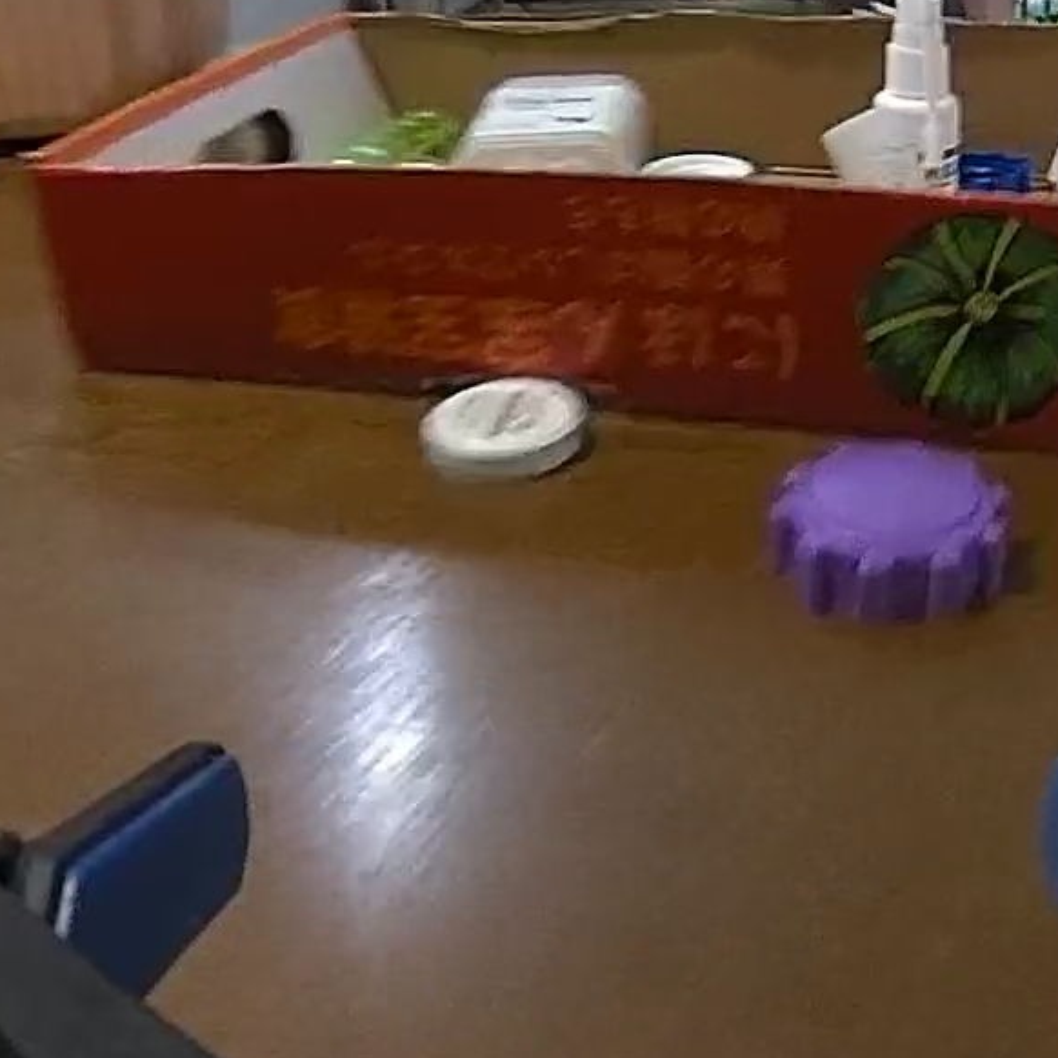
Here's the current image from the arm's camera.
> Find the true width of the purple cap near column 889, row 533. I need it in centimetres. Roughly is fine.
It measures about 5cm.
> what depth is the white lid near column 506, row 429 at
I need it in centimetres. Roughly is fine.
I'd say 34cm.
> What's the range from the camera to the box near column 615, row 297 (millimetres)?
343mm, roughly.
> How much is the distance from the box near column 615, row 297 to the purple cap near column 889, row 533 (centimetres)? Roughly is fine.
The distance is about 10cm.
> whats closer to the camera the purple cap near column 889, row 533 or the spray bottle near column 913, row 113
The nearer one is the purple cap.
